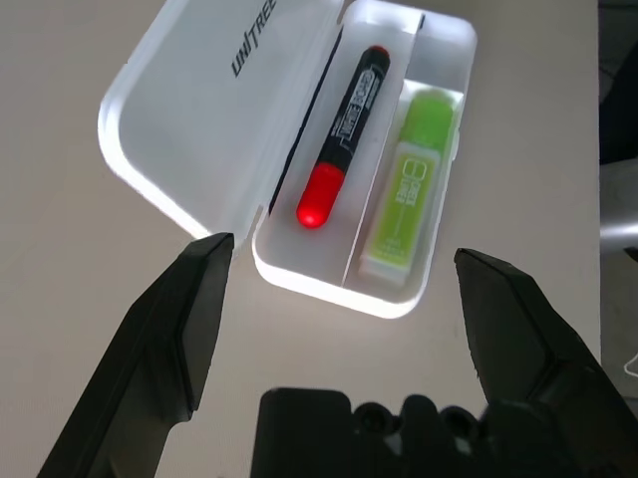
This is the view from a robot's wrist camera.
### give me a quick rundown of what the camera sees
An open white plastic case sits on a plain light surface, with a black and red marker and a green and white tube in separate compartments. Dark gripper fingers come in from the lower left and right.

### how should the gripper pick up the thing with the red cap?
Close the jaws across its narrow width near the middle of the barrel, keeping clear of the box walls.

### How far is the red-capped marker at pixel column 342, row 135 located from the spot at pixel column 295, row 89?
3.9 cm

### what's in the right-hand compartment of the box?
a green and white tube

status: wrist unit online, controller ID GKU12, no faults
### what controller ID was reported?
GKU12

